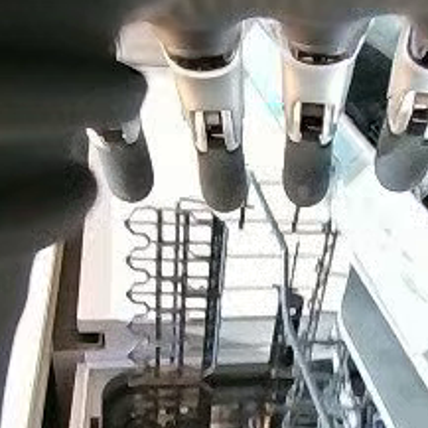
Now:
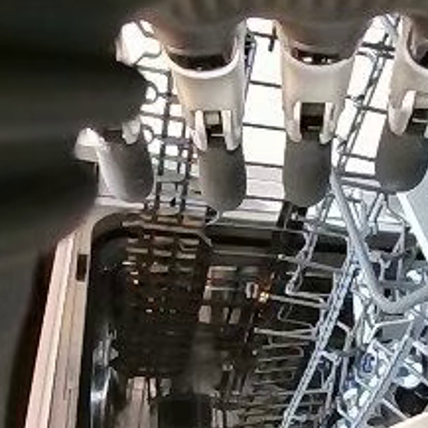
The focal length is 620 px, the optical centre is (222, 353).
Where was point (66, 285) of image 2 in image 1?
out of view
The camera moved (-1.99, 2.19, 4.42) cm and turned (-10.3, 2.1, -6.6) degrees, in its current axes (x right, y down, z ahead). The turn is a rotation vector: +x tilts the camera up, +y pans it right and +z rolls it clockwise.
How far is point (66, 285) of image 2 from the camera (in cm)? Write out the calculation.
Same point in image 1: out of view, so can't triangulate
Depth by eye ≈ 45.5 cm
